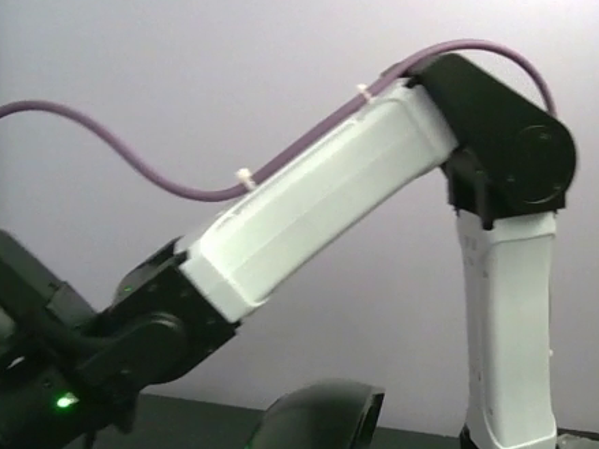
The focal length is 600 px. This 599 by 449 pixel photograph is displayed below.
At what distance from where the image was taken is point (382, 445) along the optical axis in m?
0.720

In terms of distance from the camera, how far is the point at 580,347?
0.732m

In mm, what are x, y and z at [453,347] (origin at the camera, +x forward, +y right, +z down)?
(776, 208, 166)

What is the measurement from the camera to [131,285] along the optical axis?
13.99 inches

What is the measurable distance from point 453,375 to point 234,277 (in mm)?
526

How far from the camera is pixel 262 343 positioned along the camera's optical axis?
846 millimetres

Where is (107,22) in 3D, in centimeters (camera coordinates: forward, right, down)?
(84.3, -24.5, -26.4)

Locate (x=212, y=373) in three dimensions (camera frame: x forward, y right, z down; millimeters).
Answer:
(873, -119, 212)

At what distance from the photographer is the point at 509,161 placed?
348 mm

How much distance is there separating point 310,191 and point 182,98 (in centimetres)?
52.5

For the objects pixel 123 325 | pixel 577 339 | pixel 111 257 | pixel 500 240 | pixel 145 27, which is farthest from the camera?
pixel 111 257

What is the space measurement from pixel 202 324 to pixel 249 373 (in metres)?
0.534

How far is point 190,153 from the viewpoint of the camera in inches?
33.05

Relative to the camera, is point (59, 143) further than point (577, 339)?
Yes

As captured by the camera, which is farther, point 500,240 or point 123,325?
point 500,240

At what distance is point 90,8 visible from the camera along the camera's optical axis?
2.774 ft

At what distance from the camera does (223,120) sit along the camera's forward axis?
2.693 ft

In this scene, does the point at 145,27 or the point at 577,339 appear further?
the point at 145,27

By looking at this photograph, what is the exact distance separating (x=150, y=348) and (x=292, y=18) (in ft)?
1.823

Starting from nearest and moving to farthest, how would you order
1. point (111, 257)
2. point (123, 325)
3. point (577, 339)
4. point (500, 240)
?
1. point (123, 325)
2. point (500, 240)
3. point (577, 339)
4. point (111, 257)

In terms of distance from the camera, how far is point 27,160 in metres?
0.904

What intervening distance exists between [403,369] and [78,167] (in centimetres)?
52.5

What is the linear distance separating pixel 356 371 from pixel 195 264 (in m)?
0.524
